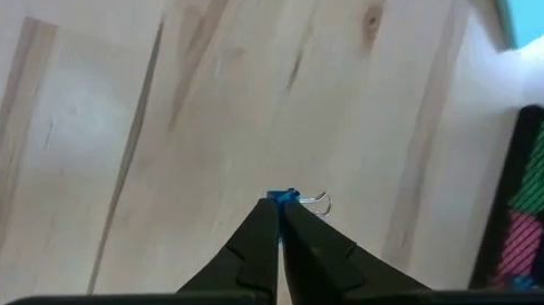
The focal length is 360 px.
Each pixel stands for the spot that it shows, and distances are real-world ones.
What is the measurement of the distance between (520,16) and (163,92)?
0.548 feet

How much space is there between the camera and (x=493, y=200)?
7.37 inches

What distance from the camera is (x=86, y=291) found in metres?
0.133

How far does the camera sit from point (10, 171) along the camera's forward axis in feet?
0.399

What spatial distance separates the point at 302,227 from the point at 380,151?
91mm

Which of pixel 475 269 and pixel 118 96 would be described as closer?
pixel 118 96

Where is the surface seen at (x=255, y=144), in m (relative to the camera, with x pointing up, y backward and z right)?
(0.003, -0.147, -0.007)

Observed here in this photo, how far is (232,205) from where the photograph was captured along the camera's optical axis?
14.7 cm

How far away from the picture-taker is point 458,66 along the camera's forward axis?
0.174 meters

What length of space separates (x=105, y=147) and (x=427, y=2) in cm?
15.1

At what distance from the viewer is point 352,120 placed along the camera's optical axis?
160 mm

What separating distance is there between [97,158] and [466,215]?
171 millimetres

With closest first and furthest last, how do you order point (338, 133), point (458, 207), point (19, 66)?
point (19, 66)
point (338, 133)
point (458, 207)

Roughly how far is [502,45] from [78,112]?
19.3cm

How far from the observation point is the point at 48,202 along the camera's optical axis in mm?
126

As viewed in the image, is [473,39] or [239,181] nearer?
[239,181]

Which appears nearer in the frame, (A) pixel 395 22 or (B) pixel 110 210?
(B) pixel 110 210

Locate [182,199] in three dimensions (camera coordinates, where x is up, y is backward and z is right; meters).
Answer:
(-0.018, -0.140, -0.035)

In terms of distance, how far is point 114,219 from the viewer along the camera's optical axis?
133 mm

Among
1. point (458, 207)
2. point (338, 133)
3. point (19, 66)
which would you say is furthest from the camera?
point (458, 207)

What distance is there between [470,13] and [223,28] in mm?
118

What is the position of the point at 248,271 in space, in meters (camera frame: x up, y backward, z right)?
(-0.021, -0.064, -0.004)

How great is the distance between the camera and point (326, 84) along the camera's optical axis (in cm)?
15.4
